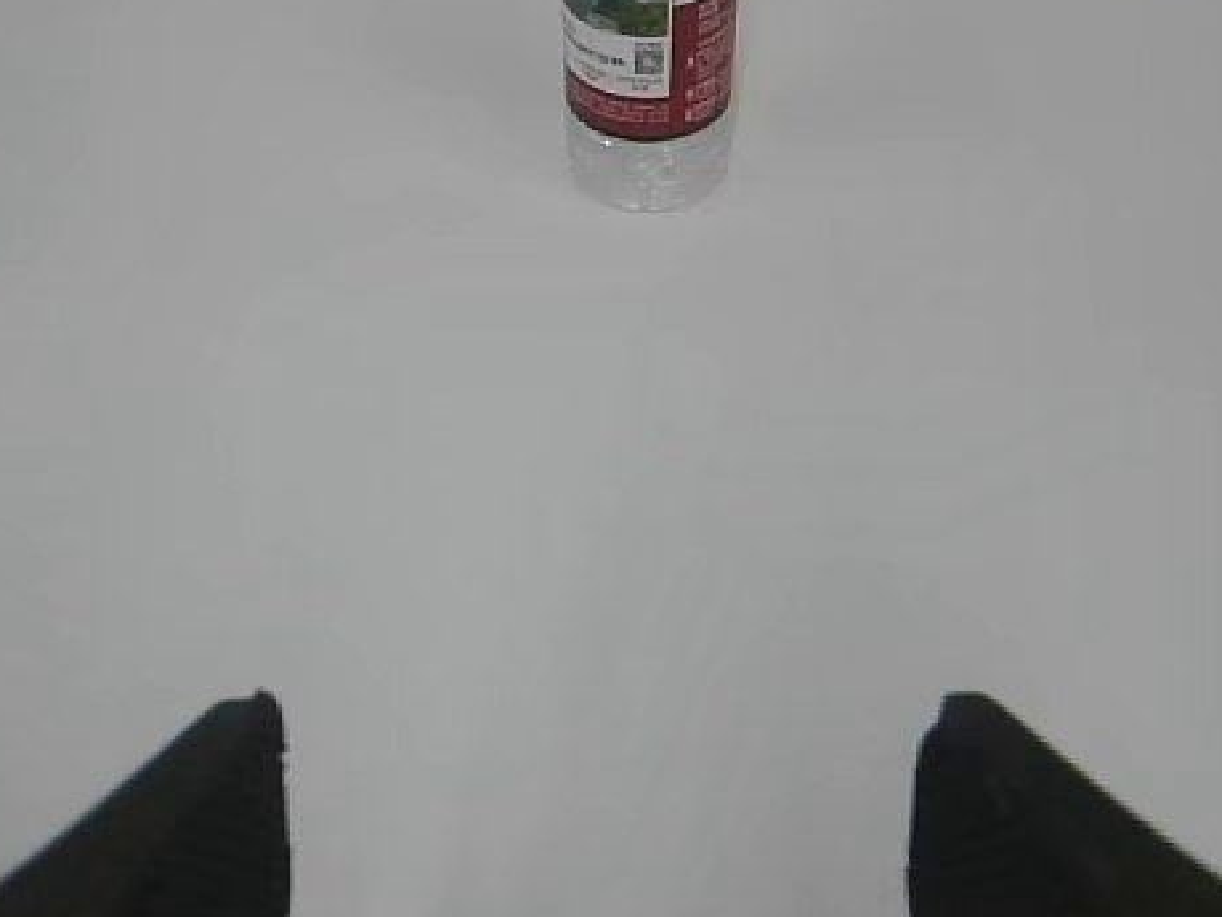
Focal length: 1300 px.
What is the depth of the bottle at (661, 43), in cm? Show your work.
True span ≈ 5.9 cm
Edge pixels: (564, 43), (734, 43)
Span in pixels = 734 − 564 = 170 px
Distance = focal length × true span ÷ span in pixels = 1300 × 5.9 ÷ 170 = 45.1 cm
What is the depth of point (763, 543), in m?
0.405
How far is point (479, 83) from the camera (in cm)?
55.4
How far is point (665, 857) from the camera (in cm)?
34.3
